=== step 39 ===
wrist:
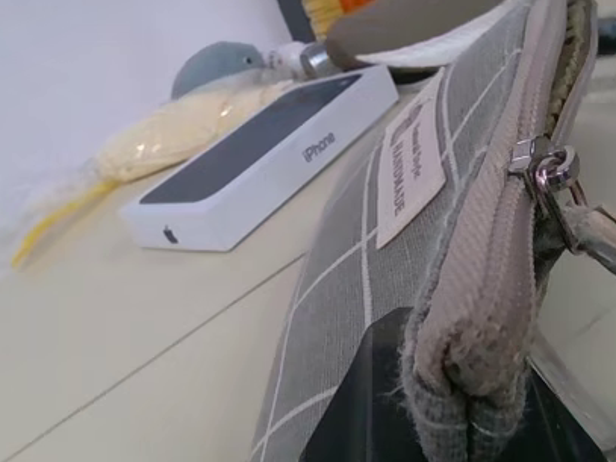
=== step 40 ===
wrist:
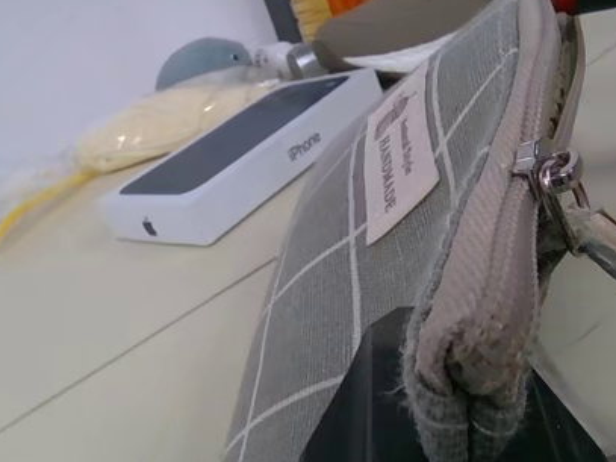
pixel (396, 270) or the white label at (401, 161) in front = Pixel (396, 270).
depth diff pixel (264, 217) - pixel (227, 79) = -20.2 cm.
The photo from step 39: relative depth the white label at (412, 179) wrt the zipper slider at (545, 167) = 6.1 cm.
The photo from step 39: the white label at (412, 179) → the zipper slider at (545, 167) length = 6.1 cm.
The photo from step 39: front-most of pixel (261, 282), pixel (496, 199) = Pixel (496, 199).
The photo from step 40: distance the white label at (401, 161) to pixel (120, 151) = 40.7 cm.
